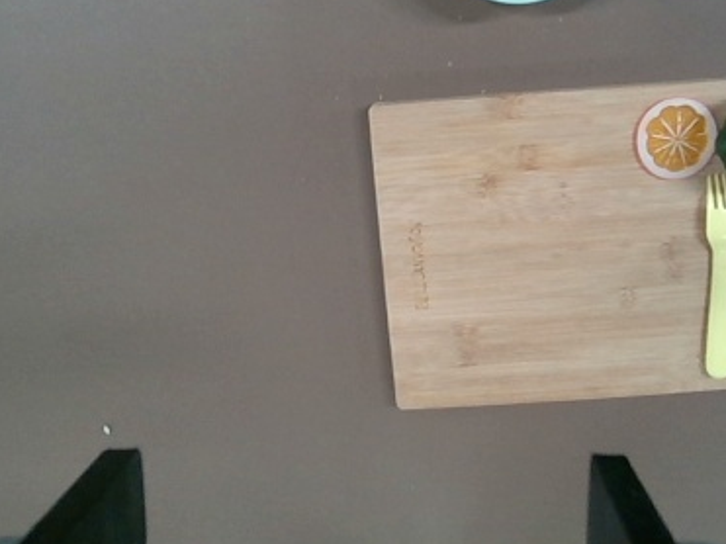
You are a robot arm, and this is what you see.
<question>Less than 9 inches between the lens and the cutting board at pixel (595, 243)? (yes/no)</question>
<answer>No.</answer>
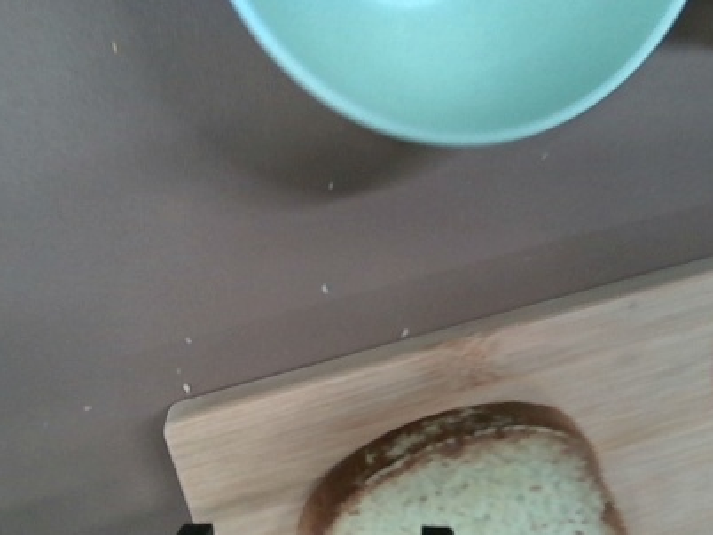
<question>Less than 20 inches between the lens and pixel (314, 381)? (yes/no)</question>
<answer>Yes.</answer>
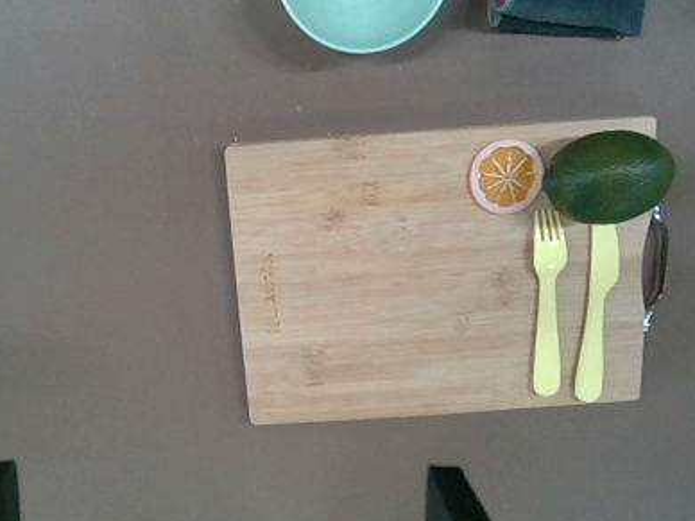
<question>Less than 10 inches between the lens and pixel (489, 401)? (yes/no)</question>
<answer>No.</answer>
